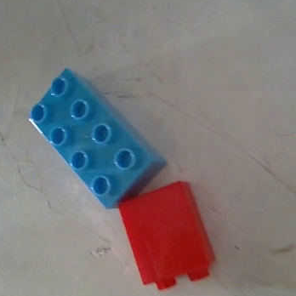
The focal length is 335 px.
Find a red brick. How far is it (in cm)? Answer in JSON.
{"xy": [166, 233], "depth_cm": 14.3}
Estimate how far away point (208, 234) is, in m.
0.153
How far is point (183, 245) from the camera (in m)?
0.141
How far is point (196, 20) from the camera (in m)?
0.154
